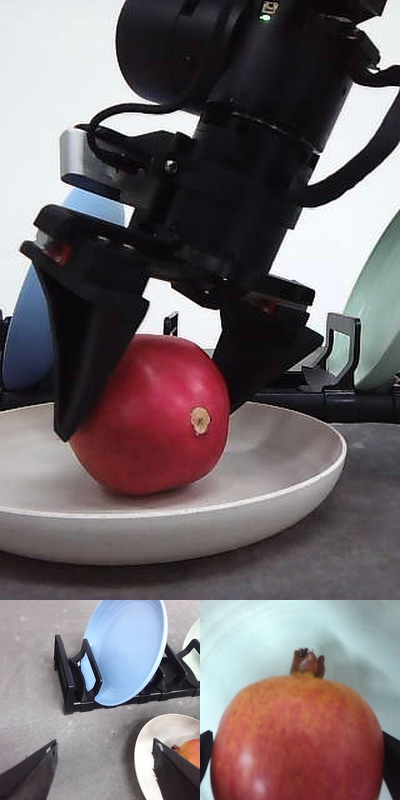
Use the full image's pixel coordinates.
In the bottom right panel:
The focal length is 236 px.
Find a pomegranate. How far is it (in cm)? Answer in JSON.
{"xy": [297, 739], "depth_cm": 7.9}
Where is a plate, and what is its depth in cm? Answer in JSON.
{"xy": [226, 634], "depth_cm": 14.6}
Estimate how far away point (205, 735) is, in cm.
11.6
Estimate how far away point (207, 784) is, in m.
0.15
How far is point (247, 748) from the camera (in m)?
0.08
